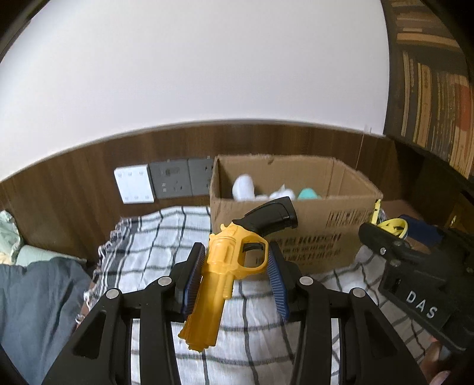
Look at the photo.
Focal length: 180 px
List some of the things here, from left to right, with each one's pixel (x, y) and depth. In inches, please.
- white wall switch: [133, 183], 14.0 in
- gray wall socket: [170, 179], 14.5 in
- gray wall socket: [200, 170], 14.3 in
- white object: [243, 189], 10.4 in
- teal object: [306, 193], 12.7 in
- cardboard box: [325, 238], 8.5 in

